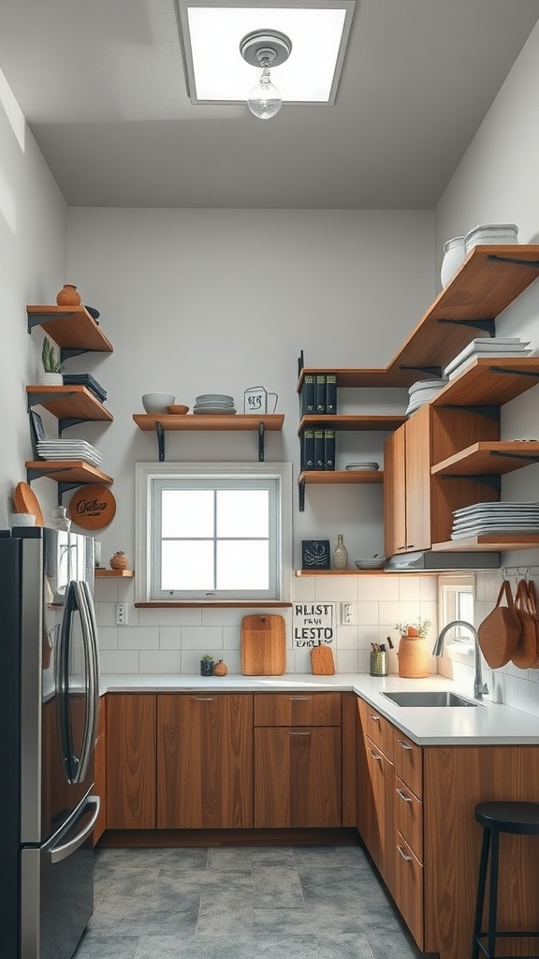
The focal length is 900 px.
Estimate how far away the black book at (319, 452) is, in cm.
462.9
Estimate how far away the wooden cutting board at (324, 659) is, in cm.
470.7
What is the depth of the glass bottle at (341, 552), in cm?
470.3
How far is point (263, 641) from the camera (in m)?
4.73
